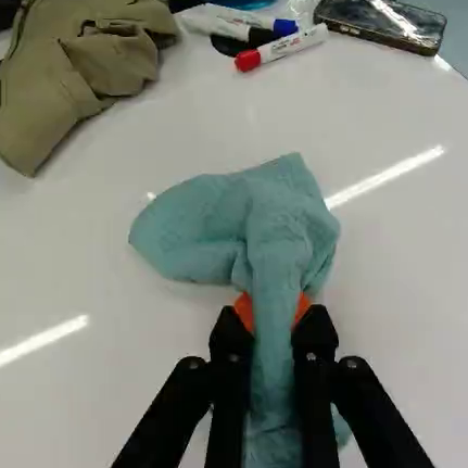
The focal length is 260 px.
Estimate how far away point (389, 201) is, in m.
0.241
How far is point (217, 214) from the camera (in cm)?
17.5
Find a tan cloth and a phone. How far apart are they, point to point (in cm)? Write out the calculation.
Tan cloth: pixel (83, 49), depth ≈ 25.7 cm
Phone: pixel (402, 26), depth ≈ 31.7 cm
Gap in the image plane ≈ 36.4 cm
Depth gap = 31.7 - 25.7 = 6.0 cm
Total distance = sqrt(gap in the image plane^2 + depth gap^2) = sqrt(36.4^2 + 6.0^2) = 36.9 cm
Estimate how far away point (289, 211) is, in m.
0.153
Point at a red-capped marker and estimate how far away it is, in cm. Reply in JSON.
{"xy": [247, 60], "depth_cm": 29.3}
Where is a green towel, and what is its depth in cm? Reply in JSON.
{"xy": [256, 230], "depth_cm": 14.7}
